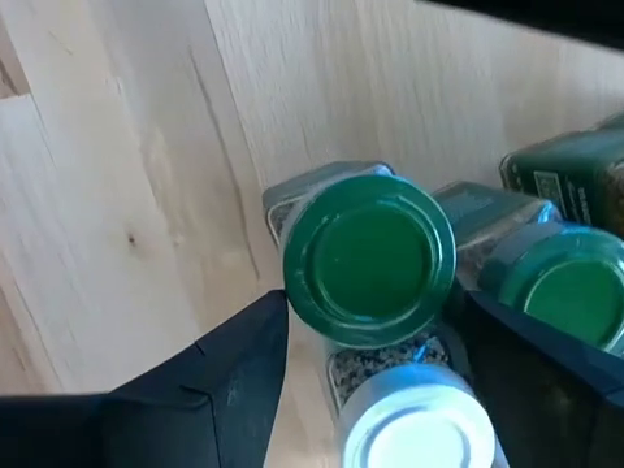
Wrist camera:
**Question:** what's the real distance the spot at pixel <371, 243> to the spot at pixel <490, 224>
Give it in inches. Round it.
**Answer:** about 2 in

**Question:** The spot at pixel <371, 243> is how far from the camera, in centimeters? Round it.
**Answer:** about 10 cm

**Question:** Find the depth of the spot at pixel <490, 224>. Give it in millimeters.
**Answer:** about 128 mm

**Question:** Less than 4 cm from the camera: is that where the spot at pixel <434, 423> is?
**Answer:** no

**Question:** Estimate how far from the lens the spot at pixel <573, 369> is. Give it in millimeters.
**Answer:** about 62 mm

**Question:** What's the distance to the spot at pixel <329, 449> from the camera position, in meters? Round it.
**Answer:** about 0.27 m

